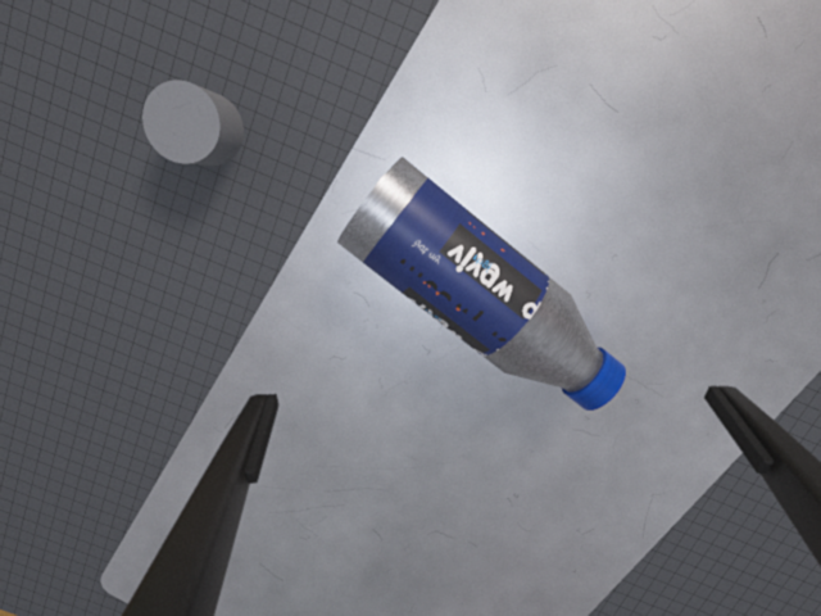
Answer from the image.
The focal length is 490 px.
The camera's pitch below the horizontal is 75°.
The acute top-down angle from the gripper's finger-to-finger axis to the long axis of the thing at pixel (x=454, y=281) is 39°.
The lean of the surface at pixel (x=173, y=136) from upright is 90°.
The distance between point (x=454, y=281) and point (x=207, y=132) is 13.2 cm.
